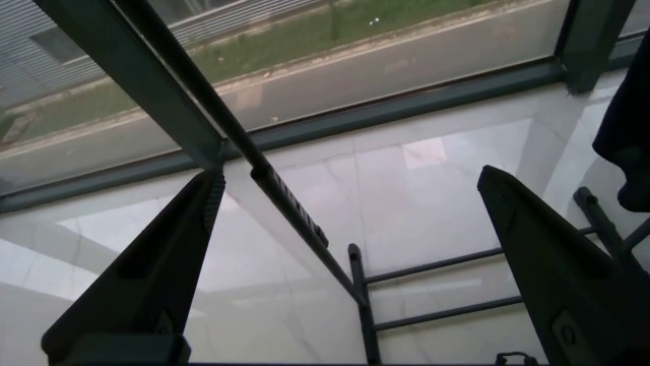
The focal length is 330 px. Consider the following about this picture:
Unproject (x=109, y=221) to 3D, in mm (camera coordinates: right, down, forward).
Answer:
(-1101, 193, 1696)

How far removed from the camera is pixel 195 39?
4.082ft

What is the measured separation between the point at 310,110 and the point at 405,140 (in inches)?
18.49

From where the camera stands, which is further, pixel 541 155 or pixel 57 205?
pixel 57 205

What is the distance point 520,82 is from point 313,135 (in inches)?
37.50

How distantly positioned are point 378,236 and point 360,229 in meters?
0.083

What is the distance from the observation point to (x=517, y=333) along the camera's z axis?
1028 mm

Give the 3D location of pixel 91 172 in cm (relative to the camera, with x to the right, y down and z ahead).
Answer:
(-127.3, -6.3, 181.3)

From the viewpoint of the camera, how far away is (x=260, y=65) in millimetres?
1352

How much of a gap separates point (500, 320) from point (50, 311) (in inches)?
72.15

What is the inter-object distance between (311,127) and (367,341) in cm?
97.2

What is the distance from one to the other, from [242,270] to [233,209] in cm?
31.4

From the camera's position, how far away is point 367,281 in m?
1.226

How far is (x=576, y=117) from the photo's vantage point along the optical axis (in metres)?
1.354

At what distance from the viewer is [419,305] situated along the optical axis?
1153 mm

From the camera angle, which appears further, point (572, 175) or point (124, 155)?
point (124, 155)

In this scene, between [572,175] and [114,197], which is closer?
[572,175]

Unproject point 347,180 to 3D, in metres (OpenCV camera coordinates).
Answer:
(0.116, -0.015, 1.518)

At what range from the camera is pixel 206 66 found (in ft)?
4.389

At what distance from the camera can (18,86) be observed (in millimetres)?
1341

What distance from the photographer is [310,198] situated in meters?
1.521
